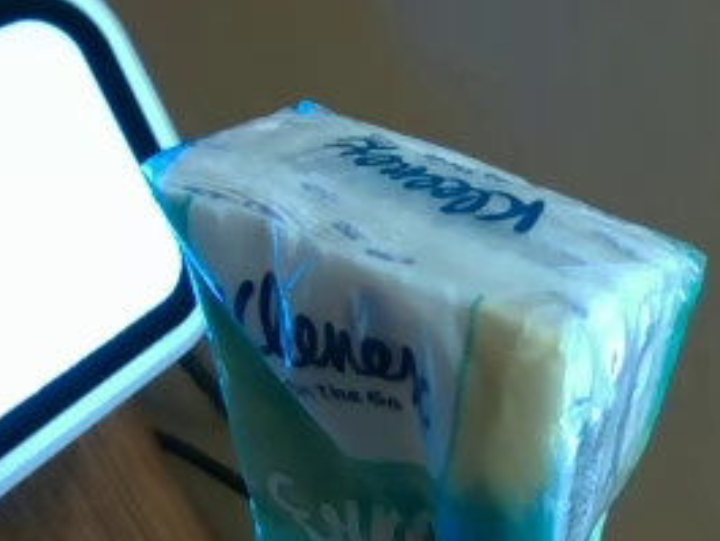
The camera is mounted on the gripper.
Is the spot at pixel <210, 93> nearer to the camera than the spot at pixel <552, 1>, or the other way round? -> spot at pixel <552, 1>
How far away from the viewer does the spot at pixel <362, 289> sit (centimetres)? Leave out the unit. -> 8.3
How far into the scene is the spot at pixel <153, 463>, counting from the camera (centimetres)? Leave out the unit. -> 31.0
